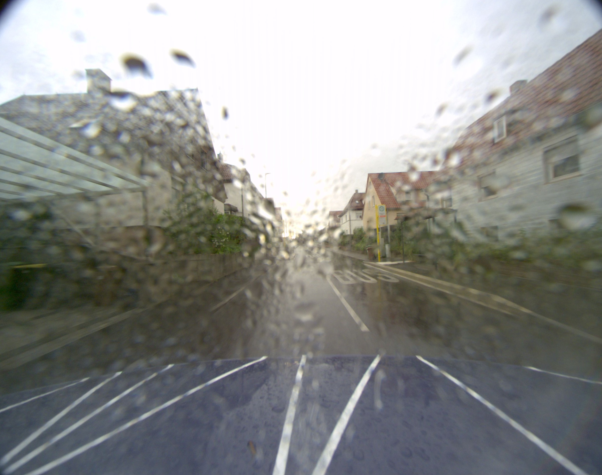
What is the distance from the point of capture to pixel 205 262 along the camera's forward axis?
876 centimetres

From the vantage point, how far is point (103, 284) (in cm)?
517

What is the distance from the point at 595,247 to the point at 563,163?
158 inches

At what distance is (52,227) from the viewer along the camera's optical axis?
832cm

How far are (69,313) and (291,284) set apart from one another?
6.17 meters

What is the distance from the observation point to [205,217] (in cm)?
982

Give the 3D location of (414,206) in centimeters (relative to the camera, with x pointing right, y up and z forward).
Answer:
(1179, 322, 2294)

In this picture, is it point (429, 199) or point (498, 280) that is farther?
point (429, 199)

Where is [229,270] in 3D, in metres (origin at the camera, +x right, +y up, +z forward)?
(-3.34, -1.55, 10.36)

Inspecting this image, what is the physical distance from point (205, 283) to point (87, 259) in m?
3.71

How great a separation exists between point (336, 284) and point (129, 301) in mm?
6294

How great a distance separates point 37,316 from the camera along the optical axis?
201 inches

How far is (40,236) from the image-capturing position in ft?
25.3

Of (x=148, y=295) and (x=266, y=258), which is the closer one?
(x=148, y=295)

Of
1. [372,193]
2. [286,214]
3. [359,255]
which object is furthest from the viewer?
[286,214]

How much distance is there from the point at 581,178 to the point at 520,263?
3.14 metres

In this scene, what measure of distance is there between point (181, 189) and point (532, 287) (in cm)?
1355

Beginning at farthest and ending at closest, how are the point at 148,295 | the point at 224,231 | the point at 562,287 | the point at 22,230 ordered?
the point at 224,231
the point at 22,230
the point at 562,287
the point at 148,295

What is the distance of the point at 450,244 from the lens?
11096 mm

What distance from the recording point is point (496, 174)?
9.77 metres

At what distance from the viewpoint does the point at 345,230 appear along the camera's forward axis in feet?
151

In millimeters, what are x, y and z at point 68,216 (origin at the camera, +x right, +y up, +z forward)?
(-8513, 780, 8338)

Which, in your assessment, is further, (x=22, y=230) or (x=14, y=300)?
(x=22, y=230)
